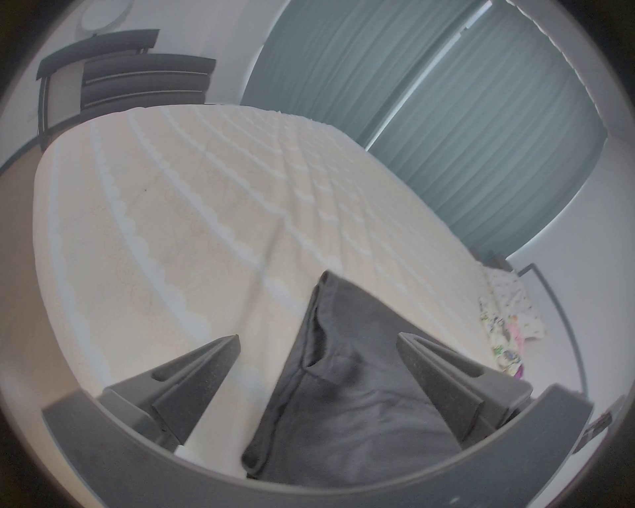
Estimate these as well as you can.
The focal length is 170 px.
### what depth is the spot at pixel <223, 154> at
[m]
0.242 metres

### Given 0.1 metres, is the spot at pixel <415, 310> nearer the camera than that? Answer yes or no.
no

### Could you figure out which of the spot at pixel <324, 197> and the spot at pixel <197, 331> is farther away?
the spot at pixel <324, 197>

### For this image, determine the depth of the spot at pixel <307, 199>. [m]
0.276 metres

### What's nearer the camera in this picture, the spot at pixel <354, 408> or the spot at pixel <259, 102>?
the spot at pixel <354, 408>

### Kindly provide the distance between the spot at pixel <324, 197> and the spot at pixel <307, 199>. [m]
0.048 metres

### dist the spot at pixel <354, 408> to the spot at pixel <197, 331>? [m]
0.140 metres

